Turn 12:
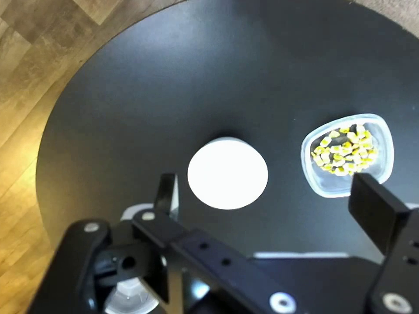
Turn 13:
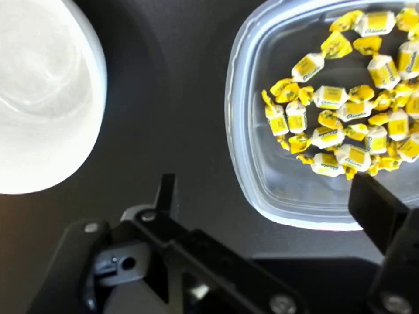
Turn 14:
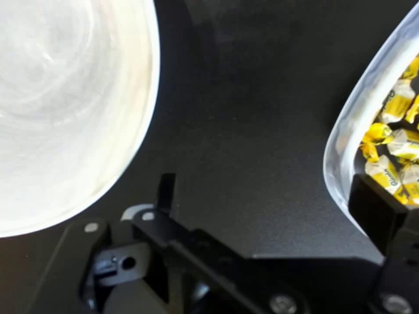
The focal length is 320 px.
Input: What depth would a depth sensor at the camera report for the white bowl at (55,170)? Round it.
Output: 18 centimetres
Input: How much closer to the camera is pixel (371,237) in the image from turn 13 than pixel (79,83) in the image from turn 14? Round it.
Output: 5 centimetres
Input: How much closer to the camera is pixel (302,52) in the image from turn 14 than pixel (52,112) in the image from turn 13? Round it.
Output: 7 centimetres
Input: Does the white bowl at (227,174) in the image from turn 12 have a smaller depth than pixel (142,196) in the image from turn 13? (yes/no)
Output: No
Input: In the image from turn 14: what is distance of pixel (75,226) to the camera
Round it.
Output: 11 centimetres
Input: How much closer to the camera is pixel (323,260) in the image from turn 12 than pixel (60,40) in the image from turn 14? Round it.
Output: 8 centimetres
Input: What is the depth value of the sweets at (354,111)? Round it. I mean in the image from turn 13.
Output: 25 centimetres
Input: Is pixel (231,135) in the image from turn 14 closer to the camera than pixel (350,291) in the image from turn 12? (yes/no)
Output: No
